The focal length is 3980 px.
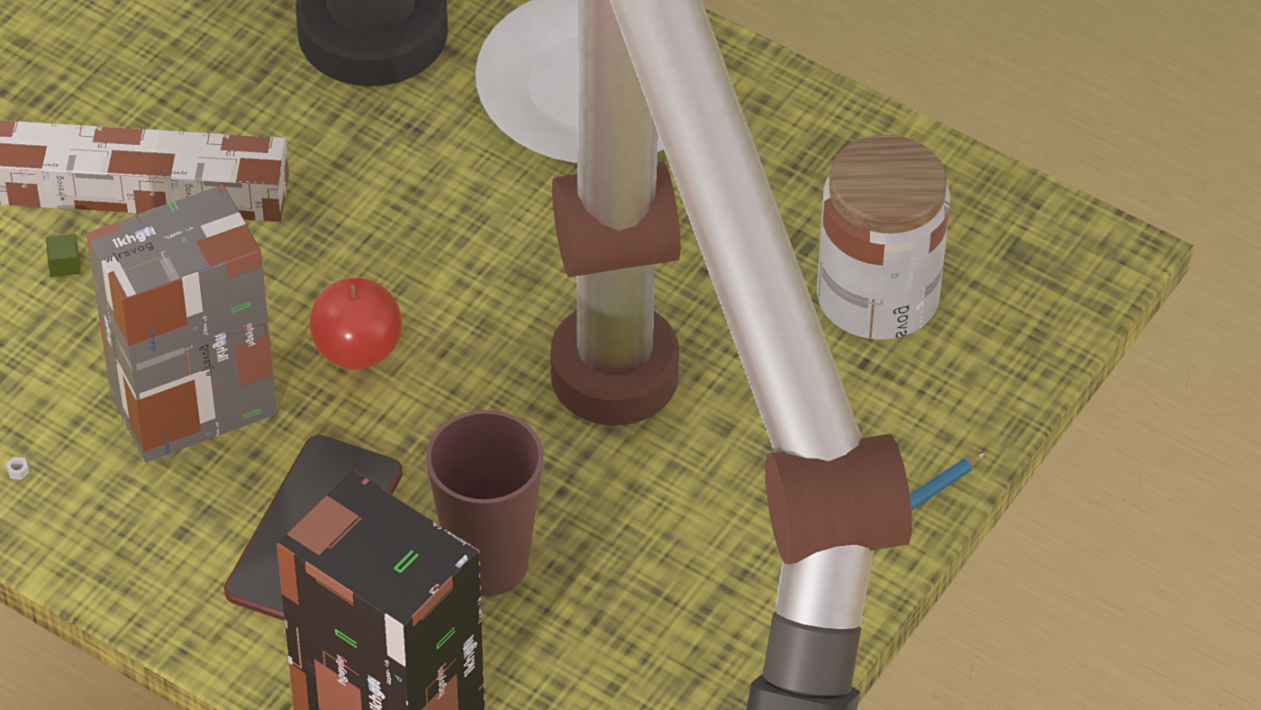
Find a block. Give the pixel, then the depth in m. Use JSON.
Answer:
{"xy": [63, 255], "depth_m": 2.707}

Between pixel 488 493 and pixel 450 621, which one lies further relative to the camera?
pixel 488 493

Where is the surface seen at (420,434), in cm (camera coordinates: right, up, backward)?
(-13.9, -5.3, -263.9)

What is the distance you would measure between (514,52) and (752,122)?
7.02 inches

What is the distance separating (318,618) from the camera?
2.391 meters

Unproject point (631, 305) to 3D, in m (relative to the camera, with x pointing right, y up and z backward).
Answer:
(0.001, 0.032, -2.575)

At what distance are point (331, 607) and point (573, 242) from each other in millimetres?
297

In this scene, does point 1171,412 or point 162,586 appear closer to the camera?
point 162,586

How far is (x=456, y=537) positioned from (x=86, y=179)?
511 mm

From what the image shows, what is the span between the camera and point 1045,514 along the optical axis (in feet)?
11.052

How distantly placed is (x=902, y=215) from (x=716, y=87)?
348mm

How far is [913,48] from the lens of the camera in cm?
370.6

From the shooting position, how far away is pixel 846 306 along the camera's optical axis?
267.1 cm

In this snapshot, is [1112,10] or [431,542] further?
[1112,10]

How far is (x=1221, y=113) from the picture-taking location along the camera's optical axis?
3.658 m

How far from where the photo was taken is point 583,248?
2.511m

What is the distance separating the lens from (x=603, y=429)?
2.643 metres

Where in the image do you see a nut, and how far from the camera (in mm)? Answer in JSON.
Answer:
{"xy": [17, 463], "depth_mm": 2617}

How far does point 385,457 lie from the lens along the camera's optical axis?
8.584 feet
